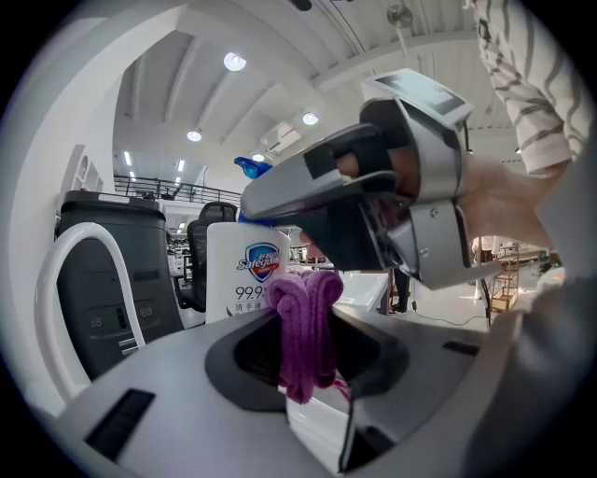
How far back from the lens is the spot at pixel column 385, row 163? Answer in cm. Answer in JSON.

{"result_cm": 8}

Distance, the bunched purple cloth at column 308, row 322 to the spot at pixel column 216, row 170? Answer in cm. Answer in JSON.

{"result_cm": 660}

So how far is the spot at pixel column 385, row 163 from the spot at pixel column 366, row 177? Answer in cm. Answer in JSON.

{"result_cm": 2}

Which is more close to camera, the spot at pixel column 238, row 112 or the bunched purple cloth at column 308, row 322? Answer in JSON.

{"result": "bunched purple cloth at column 308, row 322"}

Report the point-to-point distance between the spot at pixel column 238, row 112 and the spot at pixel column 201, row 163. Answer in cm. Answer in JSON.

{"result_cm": 236}

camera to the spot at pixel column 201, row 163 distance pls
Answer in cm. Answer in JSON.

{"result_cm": 445}

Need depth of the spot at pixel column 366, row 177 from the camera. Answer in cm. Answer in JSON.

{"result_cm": 8}

